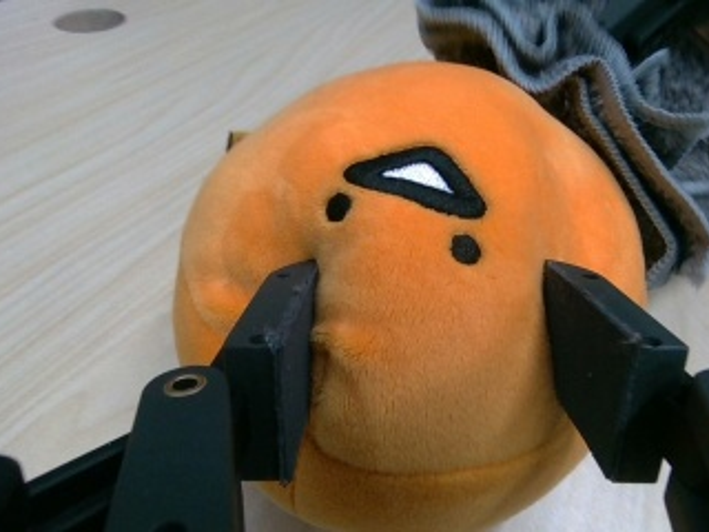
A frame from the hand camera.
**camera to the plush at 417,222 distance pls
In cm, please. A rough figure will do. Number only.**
9

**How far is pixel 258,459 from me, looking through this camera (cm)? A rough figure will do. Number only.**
7

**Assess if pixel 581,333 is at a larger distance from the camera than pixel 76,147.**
No

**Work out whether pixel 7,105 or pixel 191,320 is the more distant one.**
pixel 7,105

